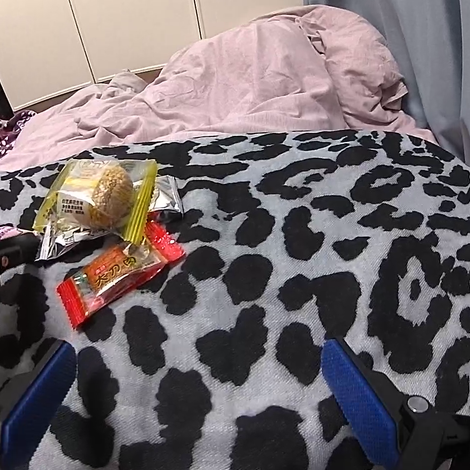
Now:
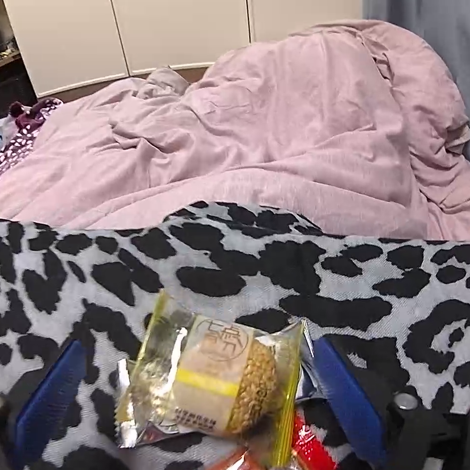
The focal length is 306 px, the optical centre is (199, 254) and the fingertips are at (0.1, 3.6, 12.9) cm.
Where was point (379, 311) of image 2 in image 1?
[236, 168]
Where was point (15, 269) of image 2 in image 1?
out of view
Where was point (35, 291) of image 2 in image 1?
[2, 200]
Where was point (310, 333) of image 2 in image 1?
[175, 184]
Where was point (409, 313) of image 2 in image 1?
[264, 167]
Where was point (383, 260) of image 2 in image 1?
[247, 142]
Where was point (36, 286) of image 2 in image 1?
[3, 197]
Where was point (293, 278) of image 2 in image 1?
[170, 159]
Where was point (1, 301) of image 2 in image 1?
out of view
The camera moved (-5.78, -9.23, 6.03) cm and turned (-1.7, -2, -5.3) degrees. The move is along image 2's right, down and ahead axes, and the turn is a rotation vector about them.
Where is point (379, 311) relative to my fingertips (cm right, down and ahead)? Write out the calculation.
Same point in image 1: (236, 168)
Lens distortion: too large to triangulate
Depth by eye: about 14.1 cm
Right of the camera: about 9.6 cm
Down from the camera: about 3.0 cm
Offset = (right, down, depth) - fingertips = (9.6, 3.0, 14.1) - (0.1, 3.6, 12.9) = (9.5, -0.6, 1.2) cm
Is that point where the fingertips would close? no
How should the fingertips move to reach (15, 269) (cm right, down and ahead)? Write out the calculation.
Same point in image 1: out of view, so can't triangulate
Depth by eye: about 17.7 cm
Right of the camera: about -12.3 cm
Down from the camera: about 1.0 cm
Offset = (right, down, depth) - fingertips = (-12.3, 1.0, 17.7) - (0.1, 3.6, 12.9) = (-12.4, -2.6, 4.8) cm
Is that point where the fingertips would close? no
